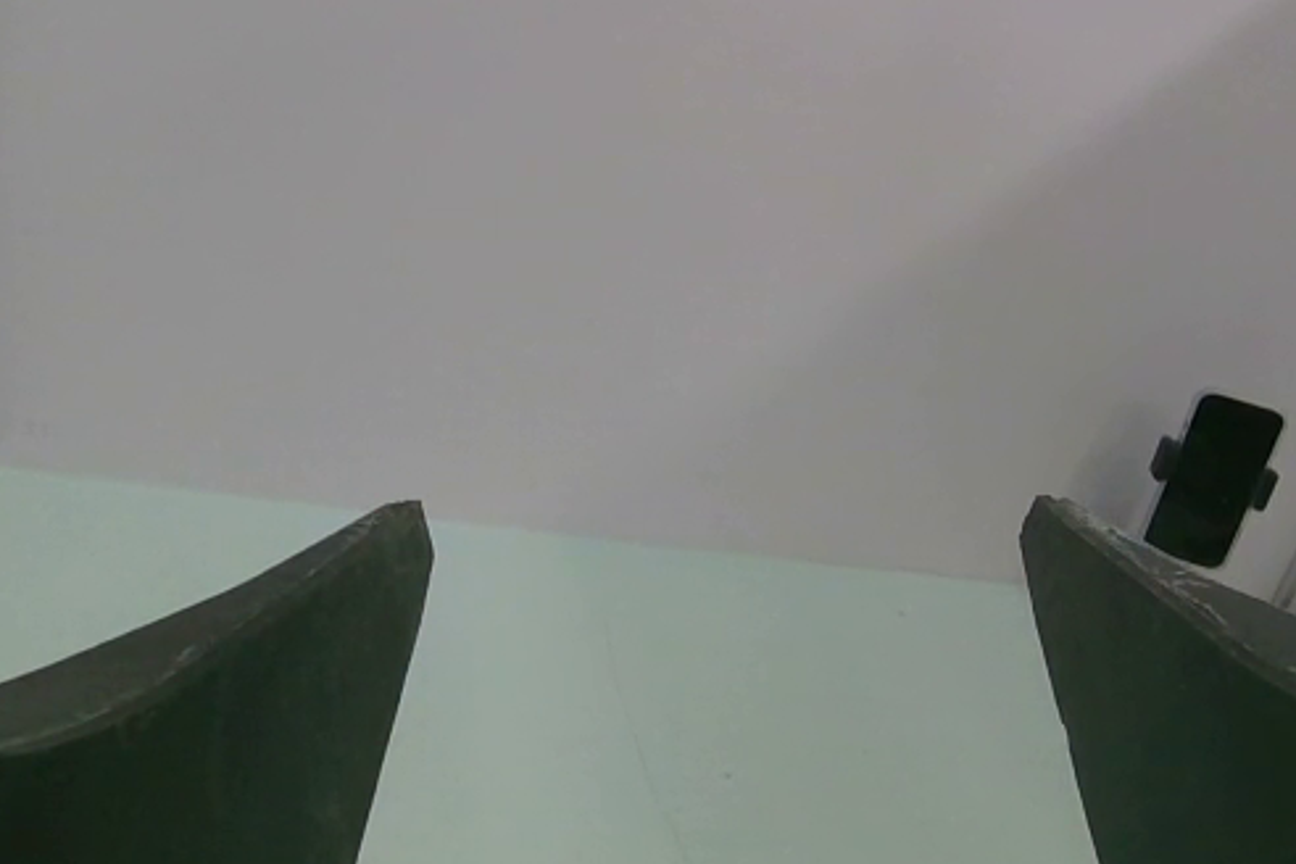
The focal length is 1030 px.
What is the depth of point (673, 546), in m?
0.83
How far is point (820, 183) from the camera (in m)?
0.75
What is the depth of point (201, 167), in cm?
64.3
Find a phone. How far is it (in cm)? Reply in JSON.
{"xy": [1215, 472], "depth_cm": 83.3}
